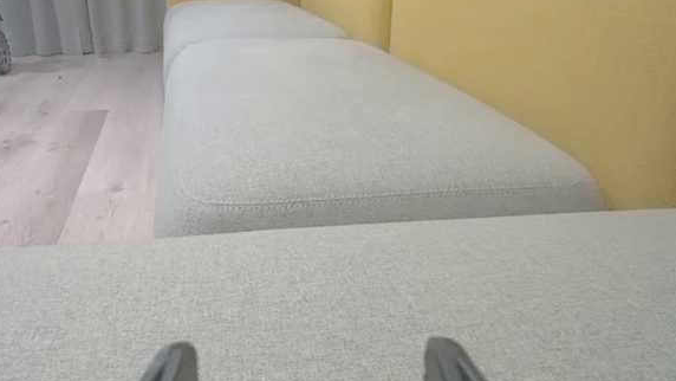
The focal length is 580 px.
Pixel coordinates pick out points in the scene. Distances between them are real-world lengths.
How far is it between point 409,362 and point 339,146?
1.523 ft

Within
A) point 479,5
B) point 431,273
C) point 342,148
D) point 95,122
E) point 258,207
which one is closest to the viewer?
point 431,273

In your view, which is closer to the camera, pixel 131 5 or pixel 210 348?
pixel 210 348

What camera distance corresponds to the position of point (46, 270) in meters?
0.425

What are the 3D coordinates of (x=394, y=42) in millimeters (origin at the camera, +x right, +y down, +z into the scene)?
(148, -390, 1672)

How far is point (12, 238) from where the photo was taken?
1.267 meters

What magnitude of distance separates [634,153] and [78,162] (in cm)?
151.7

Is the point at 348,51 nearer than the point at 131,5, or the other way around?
the point at 348,51

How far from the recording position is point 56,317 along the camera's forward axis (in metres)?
0.356

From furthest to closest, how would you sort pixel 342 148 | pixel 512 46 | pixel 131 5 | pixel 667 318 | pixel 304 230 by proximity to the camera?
1. pixel 131 5
2. pixel 512 46
3. pixel 342 148
4. pixel 304 230
5. pixel 667 318

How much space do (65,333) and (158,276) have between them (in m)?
0.087

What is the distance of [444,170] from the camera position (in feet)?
2.371

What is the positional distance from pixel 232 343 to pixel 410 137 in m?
0.507

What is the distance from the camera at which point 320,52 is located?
137.8 centimetres

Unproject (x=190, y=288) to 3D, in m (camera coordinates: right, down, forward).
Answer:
(-0.102, 0.066, 0.391)

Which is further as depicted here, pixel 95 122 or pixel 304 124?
pixel 95 122

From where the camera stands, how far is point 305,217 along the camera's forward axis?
65.8 cm

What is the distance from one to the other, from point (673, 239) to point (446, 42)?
932mm

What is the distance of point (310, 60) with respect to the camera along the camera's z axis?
1252 mm

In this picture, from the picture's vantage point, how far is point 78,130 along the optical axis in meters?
2.066

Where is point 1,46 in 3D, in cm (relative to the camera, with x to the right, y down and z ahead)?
(-171.7, -73.3, 302.7)

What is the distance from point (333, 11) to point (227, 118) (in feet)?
4.878

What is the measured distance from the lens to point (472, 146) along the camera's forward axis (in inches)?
30.93
